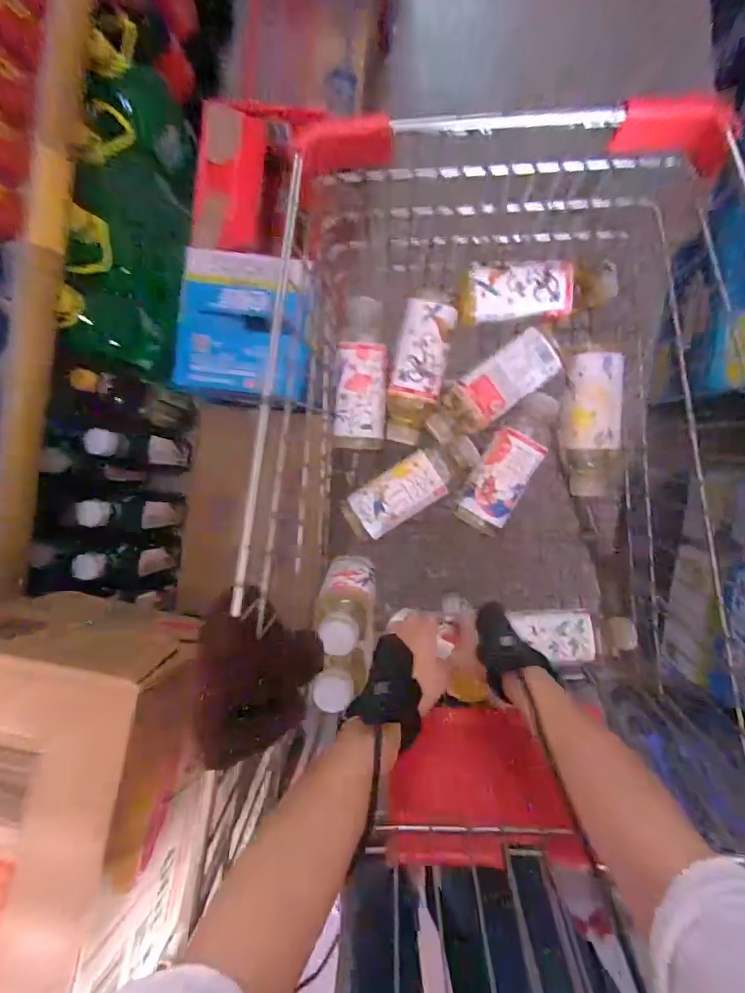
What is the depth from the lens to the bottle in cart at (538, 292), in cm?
58.9
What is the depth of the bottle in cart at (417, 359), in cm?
61.0
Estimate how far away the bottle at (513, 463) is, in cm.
60.8
